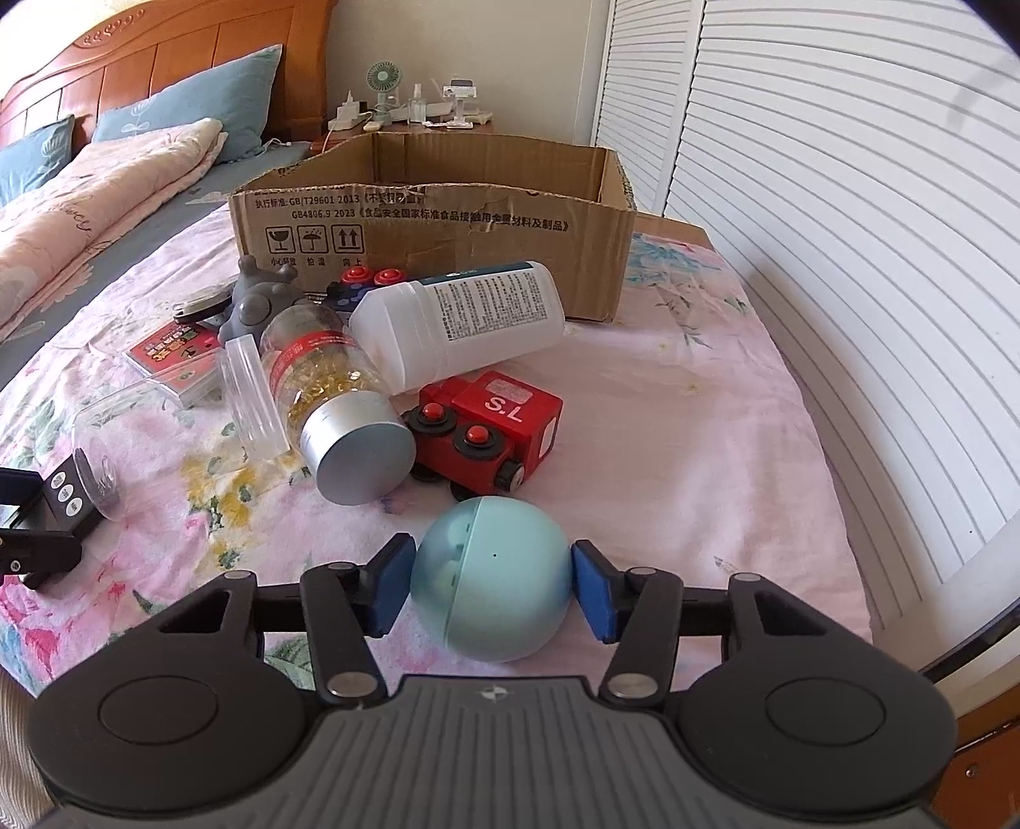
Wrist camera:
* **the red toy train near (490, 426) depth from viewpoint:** 0.175 meters
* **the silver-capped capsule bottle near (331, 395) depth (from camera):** 0.165 meters
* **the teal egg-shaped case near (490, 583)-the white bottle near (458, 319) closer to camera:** The teal egg-shaped case
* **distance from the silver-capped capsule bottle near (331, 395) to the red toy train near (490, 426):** 0.060 meters
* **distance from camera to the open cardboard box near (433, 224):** 0.247 meters
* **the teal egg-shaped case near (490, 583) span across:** 0.044 meters
